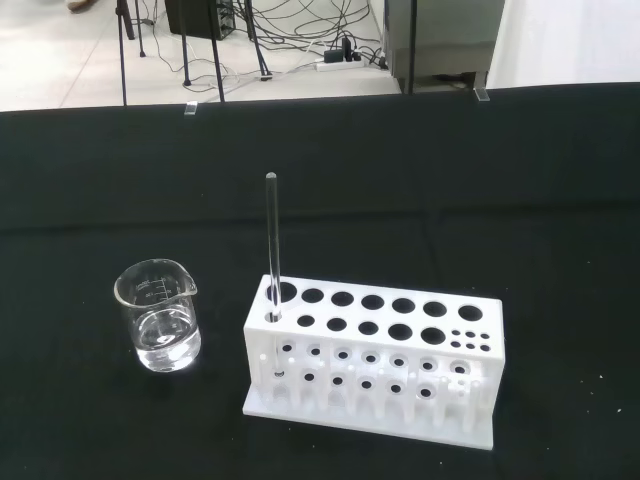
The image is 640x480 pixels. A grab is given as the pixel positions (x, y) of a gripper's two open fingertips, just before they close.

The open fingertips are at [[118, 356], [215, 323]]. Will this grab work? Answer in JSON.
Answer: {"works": false, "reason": "slips"}

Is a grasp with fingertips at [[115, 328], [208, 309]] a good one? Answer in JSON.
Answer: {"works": true}

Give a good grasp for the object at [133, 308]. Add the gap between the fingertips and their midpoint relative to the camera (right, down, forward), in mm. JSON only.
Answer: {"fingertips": [[110, 317], [203, 289]], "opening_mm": 90, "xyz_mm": [-160, 61, 598]}

